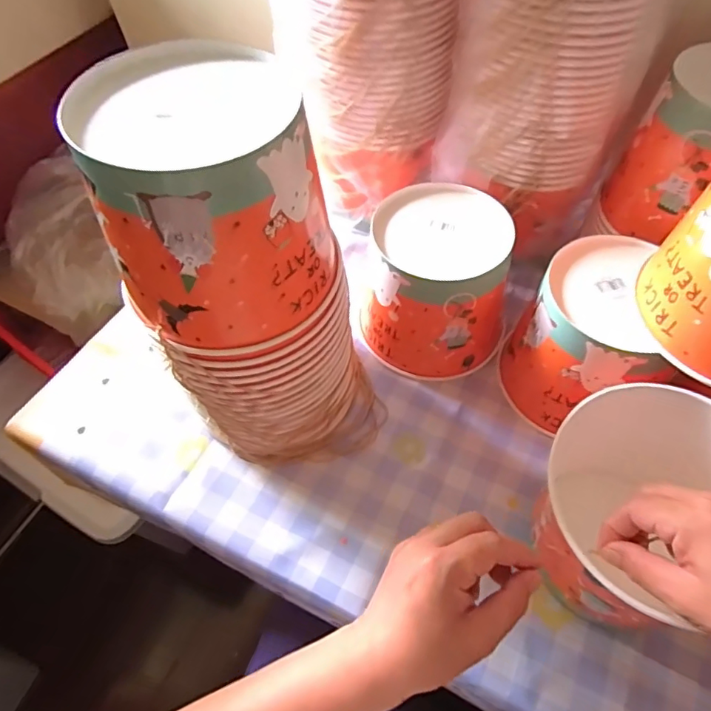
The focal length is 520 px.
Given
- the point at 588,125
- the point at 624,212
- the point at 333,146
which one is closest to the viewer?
the point at 588,125

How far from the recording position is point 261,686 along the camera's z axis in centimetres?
31.3

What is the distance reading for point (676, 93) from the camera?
417mm

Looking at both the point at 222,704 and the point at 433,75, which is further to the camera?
the point at 433,75

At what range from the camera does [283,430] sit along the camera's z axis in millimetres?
467

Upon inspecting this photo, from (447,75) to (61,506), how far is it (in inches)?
33.97

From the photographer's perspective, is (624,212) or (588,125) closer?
(588,125)

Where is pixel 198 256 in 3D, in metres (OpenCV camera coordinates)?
(-0.090, -0.057, 0.304)

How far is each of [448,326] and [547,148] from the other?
0.184 metres

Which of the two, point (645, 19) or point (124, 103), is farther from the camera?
point (645, 19)

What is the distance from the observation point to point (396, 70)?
48.5 cm

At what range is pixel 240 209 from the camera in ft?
0.949

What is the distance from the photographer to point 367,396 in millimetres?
532

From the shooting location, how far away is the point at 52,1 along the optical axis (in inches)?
42.06

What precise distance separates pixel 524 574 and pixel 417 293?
246 mm

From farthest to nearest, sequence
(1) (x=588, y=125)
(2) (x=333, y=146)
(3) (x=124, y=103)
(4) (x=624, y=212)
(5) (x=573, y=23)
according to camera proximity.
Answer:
(2) (x=333, y=146) → (4) (x=624, y=212) → (1) (x=588, y=125) → (5) (x=573, y=23) → (3) (x=124, y=103)

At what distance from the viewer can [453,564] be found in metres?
0.292

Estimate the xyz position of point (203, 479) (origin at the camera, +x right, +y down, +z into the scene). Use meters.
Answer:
(-0.142, 0.116, 0.492)

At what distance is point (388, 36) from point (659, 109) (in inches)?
9.68

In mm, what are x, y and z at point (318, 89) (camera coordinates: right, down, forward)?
(-36, -264, 520)

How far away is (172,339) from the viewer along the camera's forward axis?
361 millimetres

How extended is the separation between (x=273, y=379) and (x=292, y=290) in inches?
3.34

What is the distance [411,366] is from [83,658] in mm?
1204
